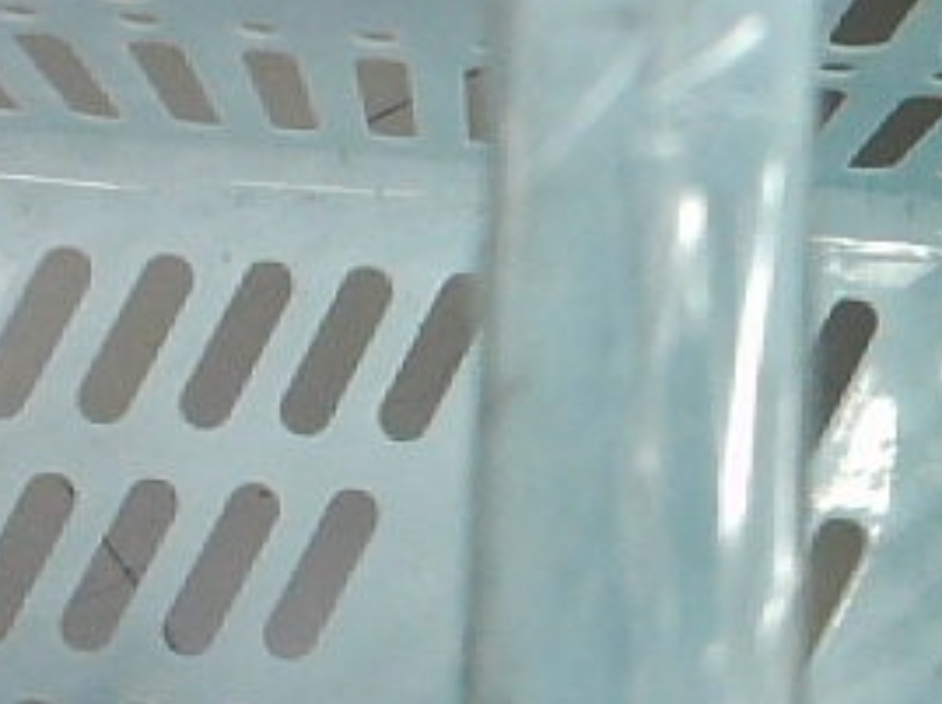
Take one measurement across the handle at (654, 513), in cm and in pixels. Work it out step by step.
Actual size ≈ 1.4 cm
Edge pixels: (476, 509), (794, 517)
Size in pixels = √((794 - 476)² + (517 - 509)²) = 318 px
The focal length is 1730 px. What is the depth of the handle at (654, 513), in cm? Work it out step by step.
Distance from the camera = focal length · actual size / size in pixels = 1730 · 1.4 / 318 = 7.6 cm
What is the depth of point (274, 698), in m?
0.311
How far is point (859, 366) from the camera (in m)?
0.322
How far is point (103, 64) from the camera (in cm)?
26.0
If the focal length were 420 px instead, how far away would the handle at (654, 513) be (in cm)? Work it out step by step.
Distance from the camera = focal length · actual size / size in pixels = 420 · 1.4 / 318 = 1.8 cm
